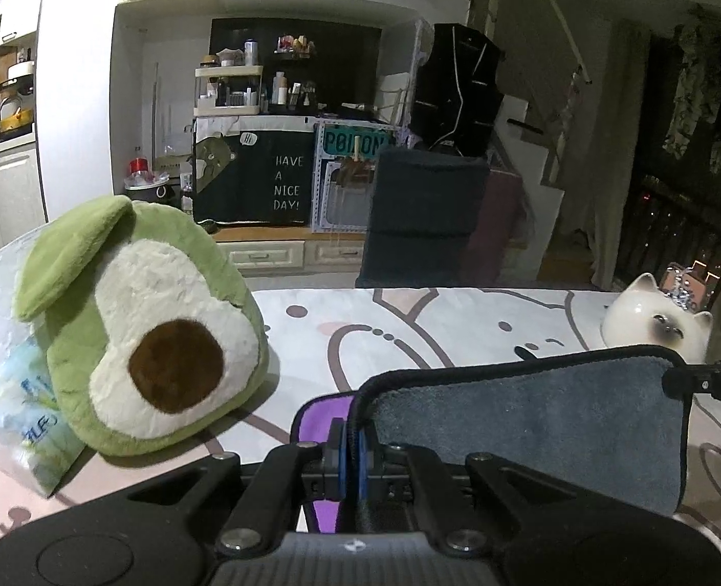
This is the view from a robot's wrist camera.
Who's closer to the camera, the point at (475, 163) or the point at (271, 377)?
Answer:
The point at (271, 377).
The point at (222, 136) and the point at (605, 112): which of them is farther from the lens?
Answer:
The point at (605, 112).
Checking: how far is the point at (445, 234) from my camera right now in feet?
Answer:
Roughly 4.0 feet.
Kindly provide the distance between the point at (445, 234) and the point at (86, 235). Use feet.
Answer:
Roughly 3.7 feet.
